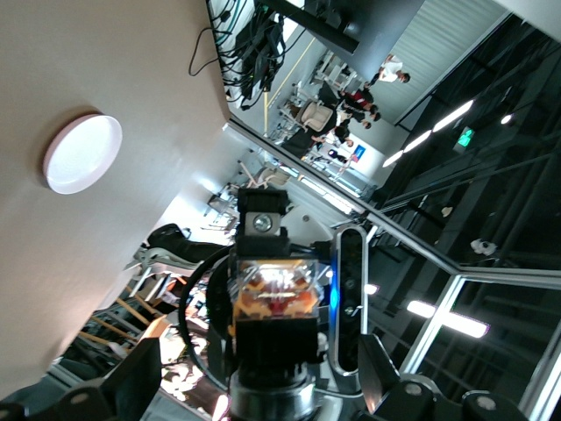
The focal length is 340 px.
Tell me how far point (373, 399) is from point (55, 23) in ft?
2.01

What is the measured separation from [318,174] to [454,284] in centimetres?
69.8

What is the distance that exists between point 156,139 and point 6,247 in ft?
1.50

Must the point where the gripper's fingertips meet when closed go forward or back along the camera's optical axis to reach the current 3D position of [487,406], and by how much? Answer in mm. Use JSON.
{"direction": "back", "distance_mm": 70}

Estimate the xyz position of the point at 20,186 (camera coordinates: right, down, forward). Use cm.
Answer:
(-47.4, -5.0, 60.7)

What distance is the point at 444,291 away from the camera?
4.447ft

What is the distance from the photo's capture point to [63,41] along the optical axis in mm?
513

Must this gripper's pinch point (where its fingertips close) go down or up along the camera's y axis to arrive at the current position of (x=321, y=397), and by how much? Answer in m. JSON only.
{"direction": "down", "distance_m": 0.075}

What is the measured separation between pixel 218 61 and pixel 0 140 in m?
0.67

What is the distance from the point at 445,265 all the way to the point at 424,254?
93mm

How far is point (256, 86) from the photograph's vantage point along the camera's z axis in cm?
131.9

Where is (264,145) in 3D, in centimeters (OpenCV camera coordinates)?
(-8.0, -29.0, 142.7)

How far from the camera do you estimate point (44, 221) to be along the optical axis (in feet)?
2.40

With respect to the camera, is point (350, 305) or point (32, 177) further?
point (32, 177)

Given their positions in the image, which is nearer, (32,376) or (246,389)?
(246,389)

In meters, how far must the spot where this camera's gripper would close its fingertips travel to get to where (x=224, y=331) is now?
0.09

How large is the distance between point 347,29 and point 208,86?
465 mm

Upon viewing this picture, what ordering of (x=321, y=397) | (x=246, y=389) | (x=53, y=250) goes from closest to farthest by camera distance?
(x=246, y=389) < (x=321, y=397) < (x=53, y=250)

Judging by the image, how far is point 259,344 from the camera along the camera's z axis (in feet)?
0.56

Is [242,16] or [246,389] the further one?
[242,16]

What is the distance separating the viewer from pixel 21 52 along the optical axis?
18.27 inches

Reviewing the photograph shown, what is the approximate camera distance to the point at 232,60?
1093 millimetres

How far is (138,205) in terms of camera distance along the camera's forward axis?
1141 millimetres

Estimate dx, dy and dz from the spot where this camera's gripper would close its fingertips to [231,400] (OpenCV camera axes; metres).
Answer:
(-0.015, 0.031, 0.005)

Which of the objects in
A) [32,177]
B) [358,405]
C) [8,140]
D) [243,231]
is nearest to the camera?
[243,231]

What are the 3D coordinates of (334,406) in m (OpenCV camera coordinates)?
(0.039, 0.146, 0.257)

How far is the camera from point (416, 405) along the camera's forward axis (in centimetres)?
9.7
